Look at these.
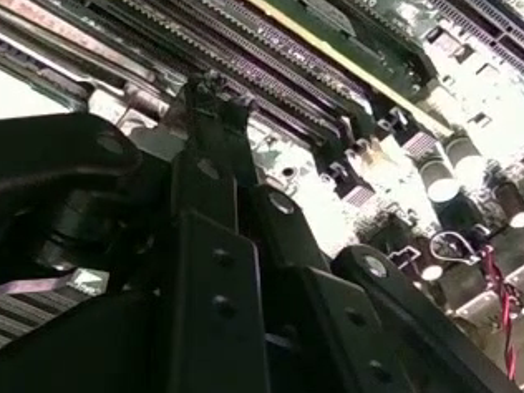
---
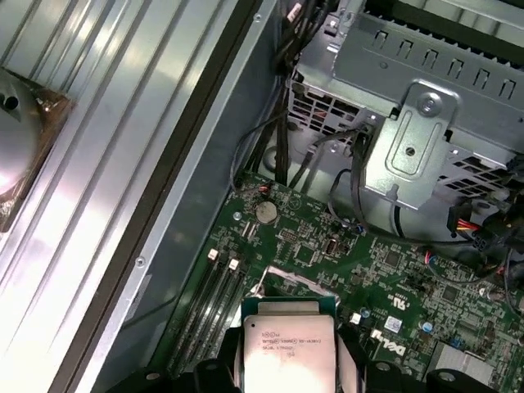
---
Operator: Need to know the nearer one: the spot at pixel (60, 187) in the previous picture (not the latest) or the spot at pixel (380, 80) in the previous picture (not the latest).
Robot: spot at pixel (60, 187) in the previous picture (not the latest)
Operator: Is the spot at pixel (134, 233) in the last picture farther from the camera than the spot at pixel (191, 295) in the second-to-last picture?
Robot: yep
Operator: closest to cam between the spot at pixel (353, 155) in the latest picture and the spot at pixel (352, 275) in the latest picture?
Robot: spot at pixel (353, 155) in the latest picture
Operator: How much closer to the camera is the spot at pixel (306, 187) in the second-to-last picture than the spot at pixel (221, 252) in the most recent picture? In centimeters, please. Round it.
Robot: 11
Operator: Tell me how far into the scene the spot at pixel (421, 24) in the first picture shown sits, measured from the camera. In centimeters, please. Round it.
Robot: 16
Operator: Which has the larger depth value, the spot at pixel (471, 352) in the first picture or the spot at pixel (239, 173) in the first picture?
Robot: spot at pixel (239, 173) in the first picture
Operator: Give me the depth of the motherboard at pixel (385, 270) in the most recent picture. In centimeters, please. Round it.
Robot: 29
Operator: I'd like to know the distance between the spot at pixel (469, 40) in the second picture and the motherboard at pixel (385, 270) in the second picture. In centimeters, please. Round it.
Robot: 19
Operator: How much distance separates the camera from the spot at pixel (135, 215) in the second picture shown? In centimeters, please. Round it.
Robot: 16
